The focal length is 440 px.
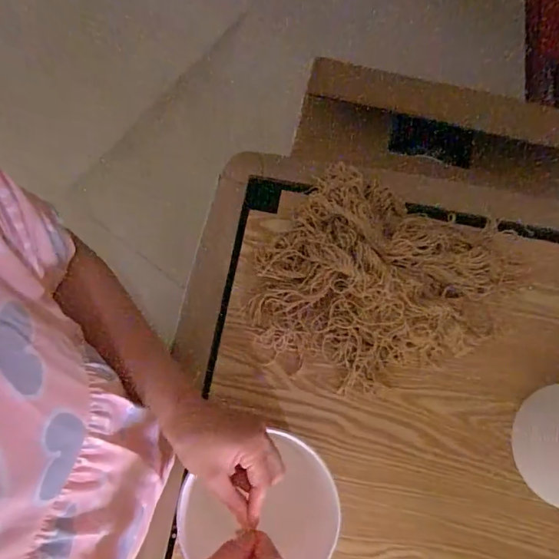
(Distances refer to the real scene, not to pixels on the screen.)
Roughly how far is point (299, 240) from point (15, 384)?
428 millimetres

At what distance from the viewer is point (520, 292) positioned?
646 millimetres

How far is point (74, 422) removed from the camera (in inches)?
11.96

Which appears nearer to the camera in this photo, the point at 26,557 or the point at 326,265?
the point at 26,557

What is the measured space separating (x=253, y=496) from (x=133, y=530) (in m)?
0.143

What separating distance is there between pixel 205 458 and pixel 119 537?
116 mm

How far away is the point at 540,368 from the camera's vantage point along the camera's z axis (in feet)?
2.073

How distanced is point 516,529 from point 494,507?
35mm

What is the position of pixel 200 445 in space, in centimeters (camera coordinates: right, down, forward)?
(-6.7, 14.1, 37.5)

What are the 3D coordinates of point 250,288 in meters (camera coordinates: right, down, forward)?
(-0.041, 0.013, 0.637)

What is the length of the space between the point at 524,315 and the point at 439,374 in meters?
0.157

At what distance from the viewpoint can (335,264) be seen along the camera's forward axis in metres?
0.594

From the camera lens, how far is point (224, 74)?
61.7 cm

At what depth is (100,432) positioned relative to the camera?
32.5 cm

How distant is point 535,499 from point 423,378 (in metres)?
0.204

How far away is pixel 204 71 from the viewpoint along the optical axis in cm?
61.8

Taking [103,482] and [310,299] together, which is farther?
[310,299]

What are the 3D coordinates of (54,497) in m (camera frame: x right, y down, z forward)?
(-0.149, 0.144, 0.294)

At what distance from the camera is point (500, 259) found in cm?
64.5

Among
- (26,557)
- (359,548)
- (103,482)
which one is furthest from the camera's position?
(359,548)

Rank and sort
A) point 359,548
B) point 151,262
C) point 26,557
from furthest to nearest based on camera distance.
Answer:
point 151,262 → point 359,548 → point 26,557

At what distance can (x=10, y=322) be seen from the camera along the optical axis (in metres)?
0.269

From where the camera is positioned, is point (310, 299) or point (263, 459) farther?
point (310, 299)
